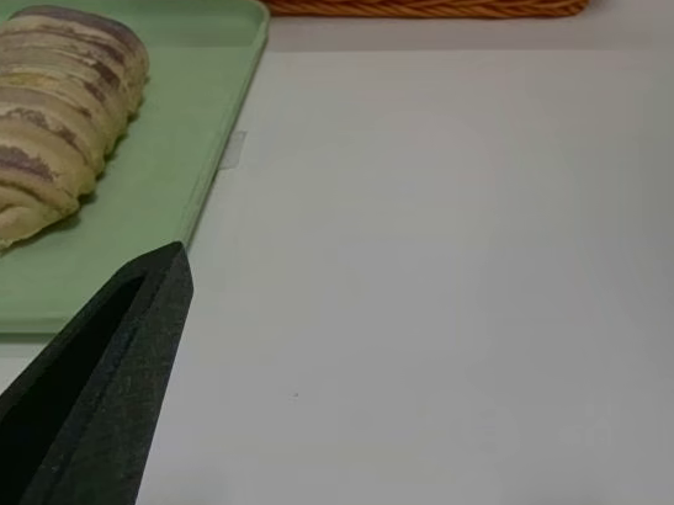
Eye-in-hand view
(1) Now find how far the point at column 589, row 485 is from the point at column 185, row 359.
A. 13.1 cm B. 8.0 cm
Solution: A.
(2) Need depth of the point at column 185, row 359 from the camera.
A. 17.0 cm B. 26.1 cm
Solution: B.
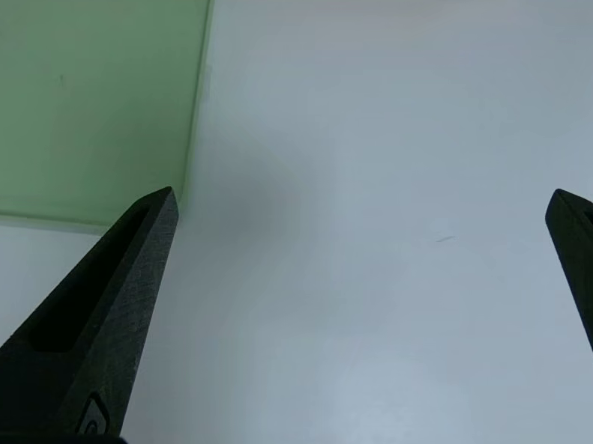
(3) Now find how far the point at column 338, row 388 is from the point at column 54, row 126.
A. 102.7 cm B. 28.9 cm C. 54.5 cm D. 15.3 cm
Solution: B.
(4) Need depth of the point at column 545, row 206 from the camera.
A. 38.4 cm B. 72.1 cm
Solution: A.
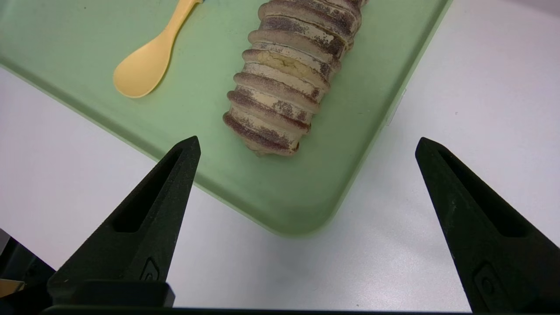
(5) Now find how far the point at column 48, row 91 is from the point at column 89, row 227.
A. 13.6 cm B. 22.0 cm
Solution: A.
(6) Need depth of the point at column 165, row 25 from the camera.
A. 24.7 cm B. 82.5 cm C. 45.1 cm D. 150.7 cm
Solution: A.
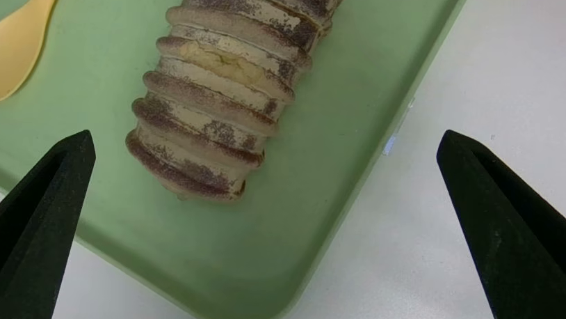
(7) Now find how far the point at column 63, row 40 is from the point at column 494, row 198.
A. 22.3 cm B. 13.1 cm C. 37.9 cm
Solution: A.
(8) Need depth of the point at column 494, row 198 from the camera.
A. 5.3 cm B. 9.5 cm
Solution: B.
